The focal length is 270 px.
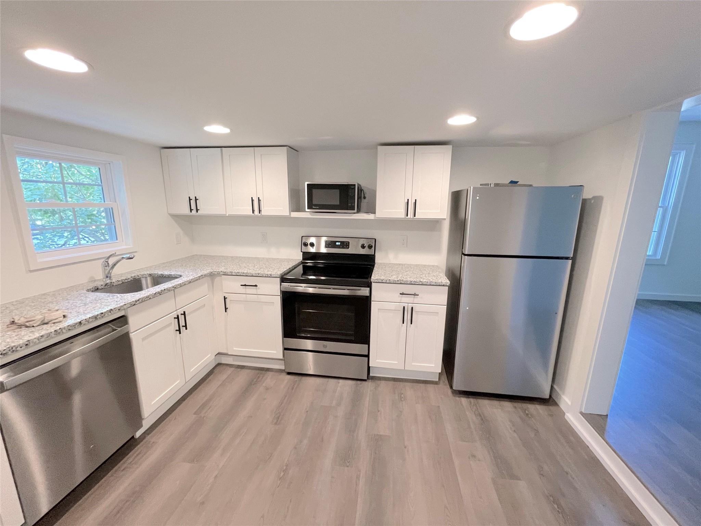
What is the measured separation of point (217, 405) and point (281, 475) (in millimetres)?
859

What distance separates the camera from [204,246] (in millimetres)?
3174

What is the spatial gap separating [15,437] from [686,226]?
6811mm

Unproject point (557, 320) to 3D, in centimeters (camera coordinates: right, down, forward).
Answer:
(157, 43, 207)

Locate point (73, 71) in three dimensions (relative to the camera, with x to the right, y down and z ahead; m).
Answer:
(-1.12, -0.78, 1.11)

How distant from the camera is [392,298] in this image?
7.72ft

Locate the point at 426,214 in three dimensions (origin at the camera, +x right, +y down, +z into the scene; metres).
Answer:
(0.69, -0.44, 2.47)

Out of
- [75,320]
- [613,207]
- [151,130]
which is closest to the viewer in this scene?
[75,320]

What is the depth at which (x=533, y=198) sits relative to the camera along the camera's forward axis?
1917 millimetres

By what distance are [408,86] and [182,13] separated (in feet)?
2.89

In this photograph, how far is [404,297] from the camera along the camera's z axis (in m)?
2.34

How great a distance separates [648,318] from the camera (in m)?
3.53

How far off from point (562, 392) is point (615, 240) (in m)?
1.25

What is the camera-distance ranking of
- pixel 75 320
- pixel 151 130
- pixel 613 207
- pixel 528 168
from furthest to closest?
pixel 528 168
pixel 151 130
pixel 613 207
pixel 75 320

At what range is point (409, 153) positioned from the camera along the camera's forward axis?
94.3 inches

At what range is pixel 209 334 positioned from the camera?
2.49m

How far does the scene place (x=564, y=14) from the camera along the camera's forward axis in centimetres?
76

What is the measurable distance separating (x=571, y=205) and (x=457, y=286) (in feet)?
3.11

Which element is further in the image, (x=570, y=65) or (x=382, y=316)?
(x=382, y=316)

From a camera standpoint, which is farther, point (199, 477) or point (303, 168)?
point (303, 168)

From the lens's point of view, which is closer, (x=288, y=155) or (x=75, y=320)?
(x=75, y=320)

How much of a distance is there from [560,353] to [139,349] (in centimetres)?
310

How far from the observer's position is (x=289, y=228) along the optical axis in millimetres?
2998
